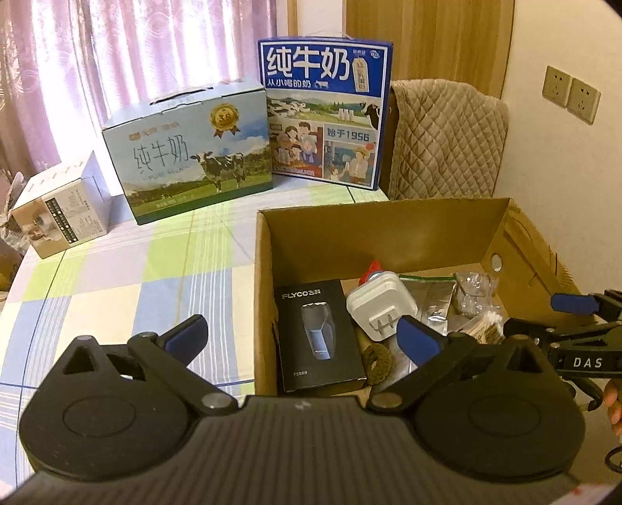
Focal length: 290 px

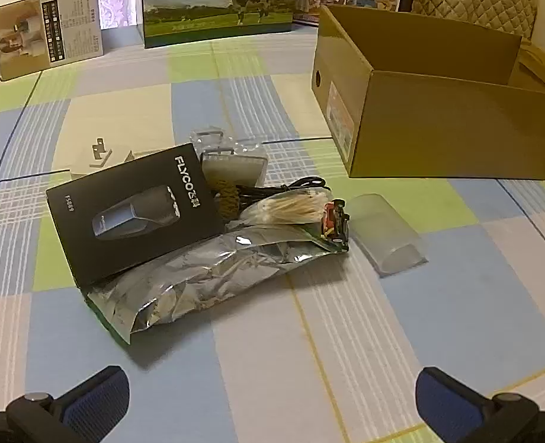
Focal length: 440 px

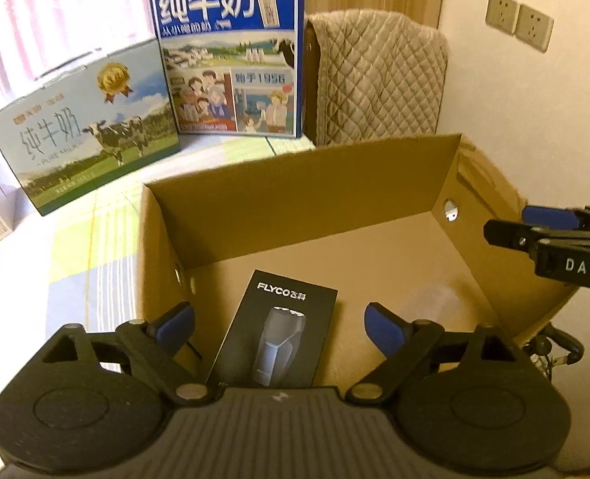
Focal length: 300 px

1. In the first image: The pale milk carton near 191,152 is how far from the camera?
0.435 meters
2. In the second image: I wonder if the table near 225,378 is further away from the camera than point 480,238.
No
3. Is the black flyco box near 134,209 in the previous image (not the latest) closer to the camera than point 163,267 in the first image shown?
Yes
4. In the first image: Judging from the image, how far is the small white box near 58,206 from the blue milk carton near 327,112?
0.512 meters
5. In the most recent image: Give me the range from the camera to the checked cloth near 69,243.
0.334 meters
